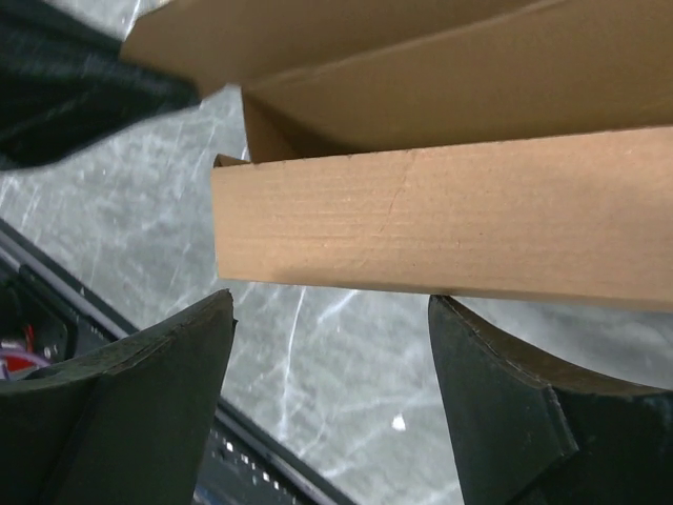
more distant of the surface at (376,370) / the surface at (546,48)	The surface at (376,370).
d_depth(the surface at (233,371), the surface at (595,54))	18 cm.
the surface at (331,428) z-depth	28 cm.
Euclidean distance the surface at (546,48) to the surface at (354,288)	10 cm.
the surface at (354,288) z distance from camera	15 cm.
the surface at (90,154) camera distance	37 cm.
